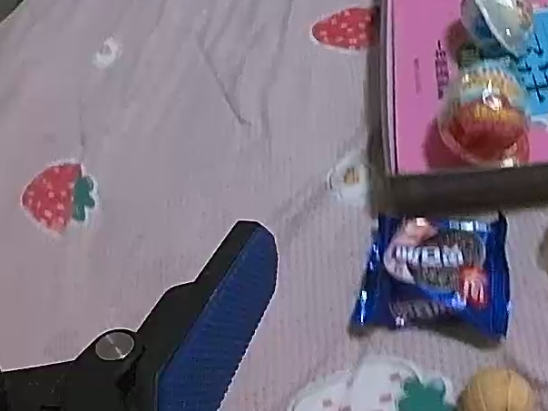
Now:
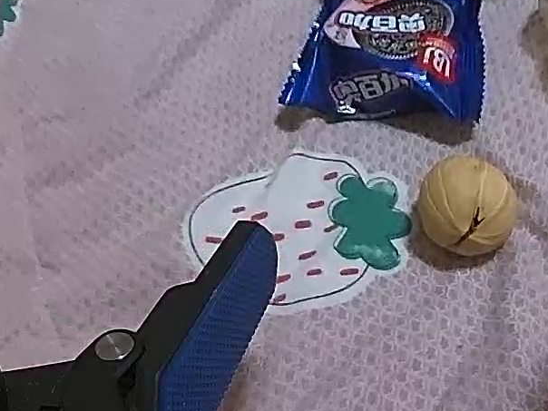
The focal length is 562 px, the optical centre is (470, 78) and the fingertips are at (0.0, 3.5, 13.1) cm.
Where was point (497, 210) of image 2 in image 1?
[520, 409]
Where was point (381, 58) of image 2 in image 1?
[431, 290]
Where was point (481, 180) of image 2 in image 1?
[509, 392]
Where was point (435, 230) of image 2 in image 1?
out of view
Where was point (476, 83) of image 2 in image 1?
[504, 306]
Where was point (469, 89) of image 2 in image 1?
[499, 312]
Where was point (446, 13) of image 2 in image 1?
[479, 245]
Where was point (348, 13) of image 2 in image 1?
[402, 247]
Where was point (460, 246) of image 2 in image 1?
out of view
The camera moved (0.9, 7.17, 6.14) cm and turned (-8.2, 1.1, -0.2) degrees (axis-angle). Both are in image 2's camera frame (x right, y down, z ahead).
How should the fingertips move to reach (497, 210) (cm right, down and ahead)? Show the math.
Match in image 1: (520, 409)
Lens distortion: too large to triangulate
Depth ≈ 17.0 cm
Right of the camera = (x − centre x) × depth / focal length = (497 − 470) × 17.0 / 562 = 0.8 cm
Down from the camera = (y − centre y) × depth / focal length = (210 − 78) × 17.0 / 562 = 4.0 cm
From the fingertips = (right, down, depth) − fingertips = (0.8, 4.0, 17.0) − (0.0, 3.5, 13.1) = (0.8, 0.5, 3.9) cm
Would closing now pinch that exact spot? no
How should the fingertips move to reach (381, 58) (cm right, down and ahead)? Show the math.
Match in image 1: (431, 290)
Lens distortion: too large to triangulate
Depth ≈ 20.6 cm
Right of the camera = (x − centre x) × depth / focal length = (381 − 470) × 20.6 / 562 = -3.3 cm
Down from the camera = (y − centre y) × depth / focal length = (58 − 78) × 20.6 / 562 = -0.7 cm
From the fingertips = (right, down, depth) − fingertips = (-3.3, -0.7, 20.6) − (0.0, 3.5, 13.1) = (-3.3, -4.2, 7.5) cm
Would closing now pinch that exact spot? no
